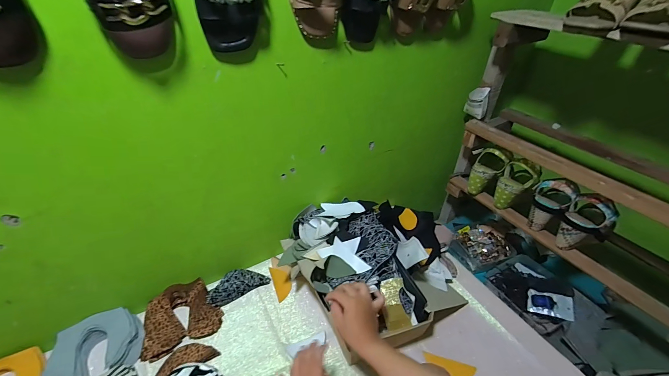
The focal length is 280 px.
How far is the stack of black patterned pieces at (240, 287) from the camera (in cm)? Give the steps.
Opposite edges: (208, 303), (265, 275)
Physical size parallel to the image plane ≈ 16.4 cm
Size in pixels = √((265 - 208)² + (303 - 275)²) = 64 px
Distance from the camera = focal length · physical size / size in pixels = 280 · 16.4 / 64 = 71.8 cm
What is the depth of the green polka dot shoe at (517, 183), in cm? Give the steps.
Opposite edges: (494, 205), (540, 166)
Physical size parallel to the image plane ≈ 16.7 cm
Size in pixels = √((540 - 494)² + (205 - 166)²) = 60 px
Distance from the camera = focal length · physical size / size in pixels = 280 · 16.7 / 60 = 77.9 cm
